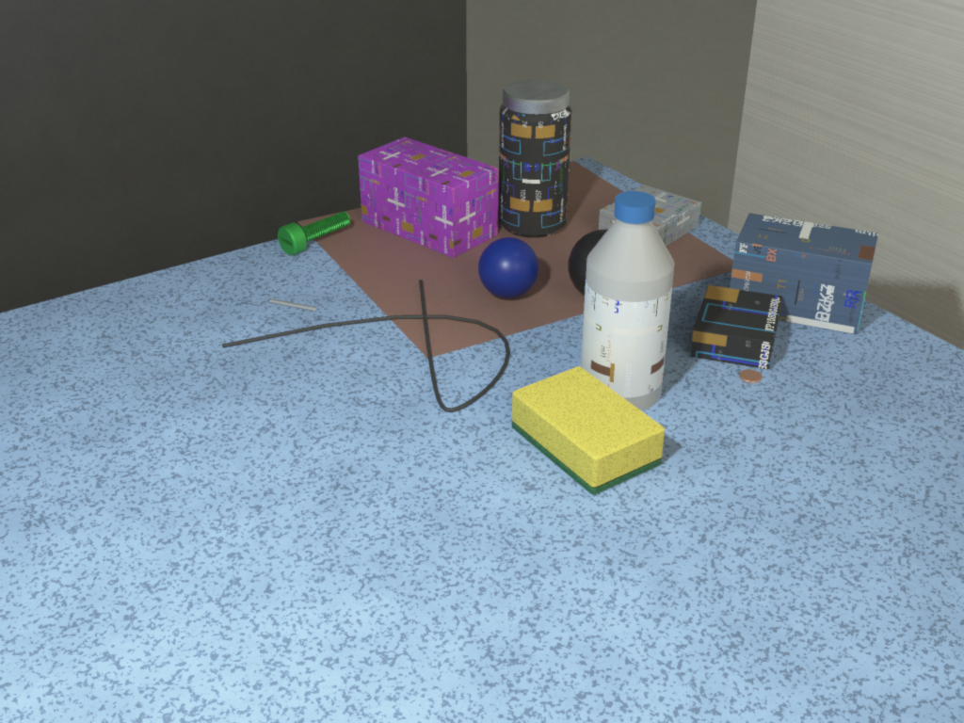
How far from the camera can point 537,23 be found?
4.541m

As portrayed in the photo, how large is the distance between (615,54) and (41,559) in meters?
3.755

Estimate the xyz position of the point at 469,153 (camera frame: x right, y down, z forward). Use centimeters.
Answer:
(-3.8, -62.1, 337.2)

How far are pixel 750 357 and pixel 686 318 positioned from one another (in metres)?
0.092

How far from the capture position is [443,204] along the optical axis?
110.3 cm

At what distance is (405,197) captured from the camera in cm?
113.6

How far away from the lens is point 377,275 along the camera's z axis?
3.597 feet

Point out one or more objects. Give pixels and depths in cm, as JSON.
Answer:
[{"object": "box", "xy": [736, 327], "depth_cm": 96.0}]

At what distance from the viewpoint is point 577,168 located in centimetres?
132.2

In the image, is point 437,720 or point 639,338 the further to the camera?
point 639,338

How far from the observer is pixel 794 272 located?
0.995 metres

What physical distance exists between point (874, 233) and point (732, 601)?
0.439 metres

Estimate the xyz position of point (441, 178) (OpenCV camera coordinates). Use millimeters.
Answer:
(-40, -180, 1107)

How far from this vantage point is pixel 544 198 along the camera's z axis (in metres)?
1.137

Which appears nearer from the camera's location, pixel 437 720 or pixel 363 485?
pixel 437 720

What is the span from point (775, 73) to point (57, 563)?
1059 millimetres

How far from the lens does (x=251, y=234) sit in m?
1.474

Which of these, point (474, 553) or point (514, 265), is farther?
point (514, 265)
